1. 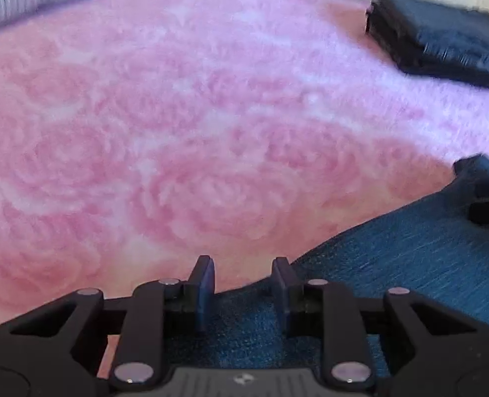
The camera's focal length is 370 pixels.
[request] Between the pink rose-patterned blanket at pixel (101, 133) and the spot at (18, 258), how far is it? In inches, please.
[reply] 6 inches.
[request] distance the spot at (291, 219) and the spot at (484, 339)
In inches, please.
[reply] 8 inches.
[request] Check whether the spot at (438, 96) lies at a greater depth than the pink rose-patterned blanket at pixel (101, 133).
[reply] Yep.
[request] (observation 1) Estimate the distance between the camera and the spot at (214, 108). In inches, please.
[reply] 14 inches.
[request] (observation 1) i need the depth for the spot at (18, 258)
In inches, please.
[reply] 8 inches.
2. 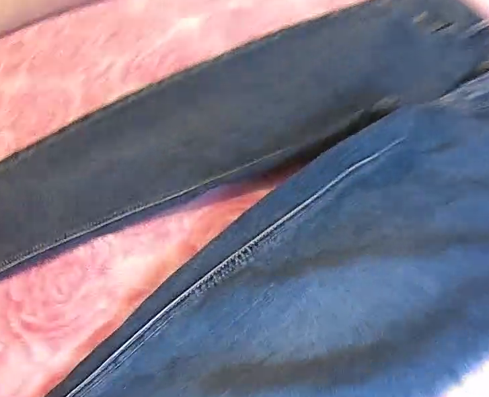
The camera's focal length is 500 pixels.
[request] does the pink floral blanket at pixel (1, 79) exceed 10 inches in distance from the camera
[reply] Yep.
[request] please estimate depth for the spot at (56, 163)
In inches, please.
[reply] 20 inches.
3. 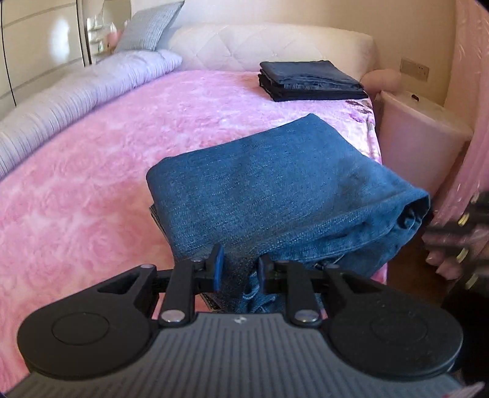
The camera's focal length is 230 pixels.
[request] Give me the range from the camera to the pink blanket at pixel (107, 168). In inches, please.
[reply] 15 inches.
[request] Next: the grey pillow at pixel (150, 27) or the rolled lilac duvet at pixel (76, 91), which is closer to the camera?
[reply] The rolled lilac duvet.
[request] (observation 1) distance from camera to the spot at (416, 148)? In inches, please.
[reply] 14 inches.
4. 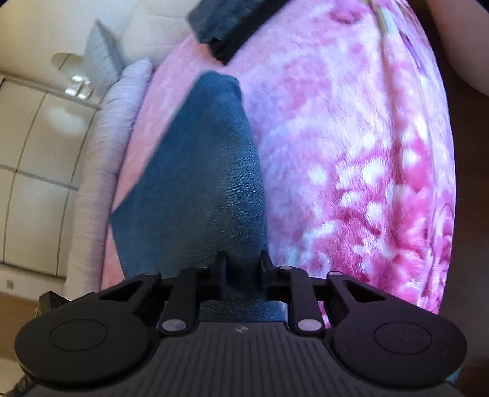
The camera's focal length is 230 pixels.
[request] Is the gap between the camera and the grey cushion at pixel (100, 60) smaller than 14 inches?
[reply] Nope.
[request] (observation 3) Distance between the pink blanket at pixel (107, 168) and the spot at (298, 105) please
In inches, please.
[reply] 20 inches.
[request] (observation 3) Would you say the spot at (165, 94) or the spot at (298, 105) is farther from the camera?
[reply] The spot at (165, 94).
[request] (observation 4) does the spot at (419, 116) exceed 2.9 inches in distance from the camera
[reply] Yep.
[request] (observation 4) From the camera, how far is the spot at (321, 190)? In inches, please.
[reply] 6 inches.
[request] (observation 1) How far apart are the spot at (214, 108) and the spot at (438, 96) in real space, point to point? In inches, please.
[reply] 12 inches.
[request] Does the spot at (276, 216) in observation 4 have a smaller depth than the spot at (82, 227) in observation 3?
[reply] Yep.
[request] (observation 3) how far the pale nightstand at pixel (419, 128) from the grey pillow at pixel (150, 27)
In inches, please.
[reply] 49 inches.
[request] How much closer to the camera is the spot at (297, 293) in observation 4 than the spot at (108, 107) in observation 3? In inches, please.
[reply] 23 inches.
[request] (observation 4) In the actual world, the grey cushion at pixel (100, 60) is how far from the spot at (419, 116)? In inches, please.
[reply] 42 inches.
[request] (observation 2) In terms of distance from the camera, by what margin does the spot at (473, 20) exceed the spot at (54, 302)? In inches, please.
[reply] 7 inches.
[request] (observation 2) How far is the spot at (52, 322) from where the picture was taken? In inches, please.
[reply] 15 inches.
